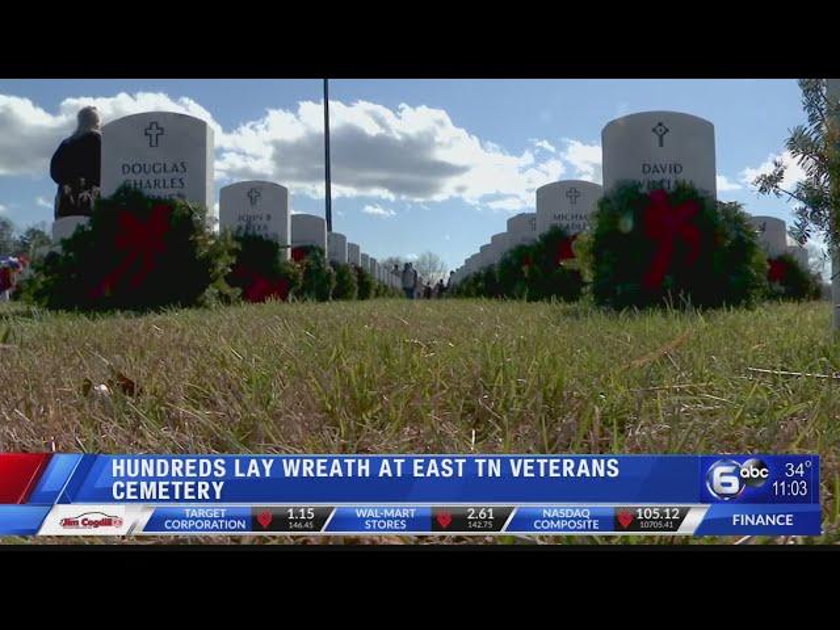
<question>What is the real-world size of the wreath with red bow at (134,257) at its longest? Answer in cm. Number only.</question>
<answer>58.5</answer>
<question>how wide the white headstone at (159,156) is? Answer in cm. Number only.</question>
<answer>33.2</answer>
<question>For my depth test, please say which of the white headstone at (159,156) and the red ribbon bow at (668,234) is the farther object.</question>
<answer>white headstone</answer>
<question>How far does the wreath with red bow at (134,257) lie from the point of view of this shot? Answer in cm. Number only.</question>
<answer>244.2</answer>
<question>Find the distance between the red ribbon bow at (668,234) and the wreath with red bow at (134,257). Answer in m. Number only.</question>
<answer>1.441</answer>
